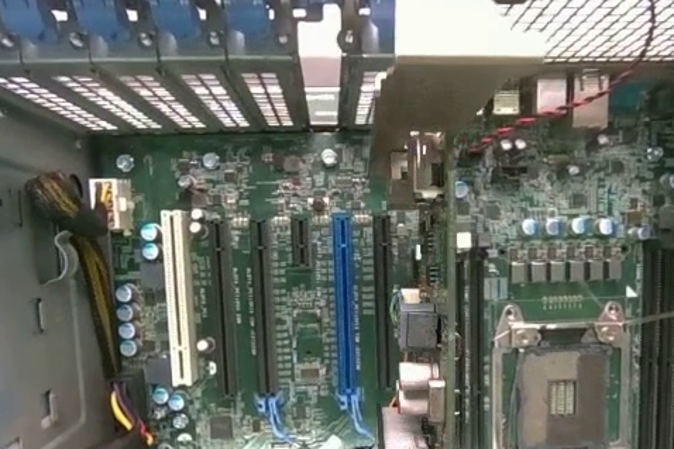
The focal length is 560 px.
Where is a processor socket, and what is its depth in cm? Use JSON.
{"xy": [557, 393], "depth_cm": 29.9}
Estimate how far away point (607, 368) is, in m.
0.298
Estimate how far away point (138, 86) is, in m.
0.191
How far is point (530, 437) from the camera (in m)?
0.298
